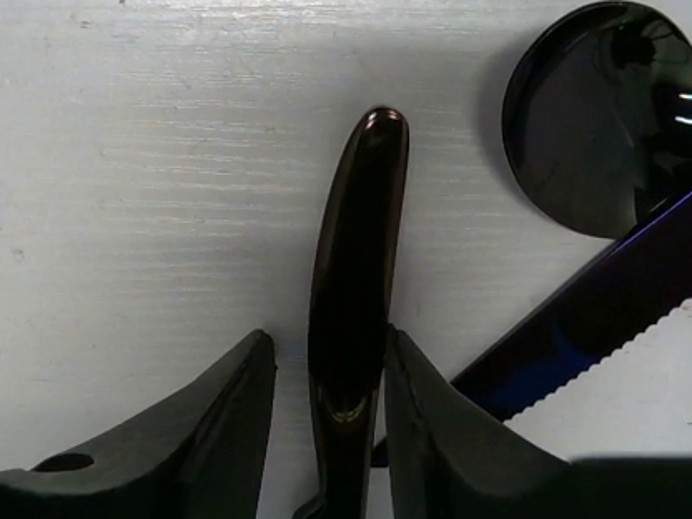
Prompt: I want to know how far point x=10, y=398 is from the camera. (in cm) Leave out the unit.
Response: 15.5

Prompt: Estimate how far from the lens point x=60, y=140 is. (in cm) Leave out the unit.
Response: 13.5

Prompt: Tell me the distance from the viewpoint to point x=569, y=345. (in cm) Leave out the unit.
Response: 14.6

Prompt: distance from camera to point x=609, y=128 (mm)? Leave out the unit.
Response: 116

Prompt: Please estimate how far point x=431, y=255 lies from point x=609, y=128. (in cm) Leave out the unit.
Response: 4.5

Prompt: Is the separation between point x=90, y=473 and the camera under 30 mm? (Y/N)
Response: N

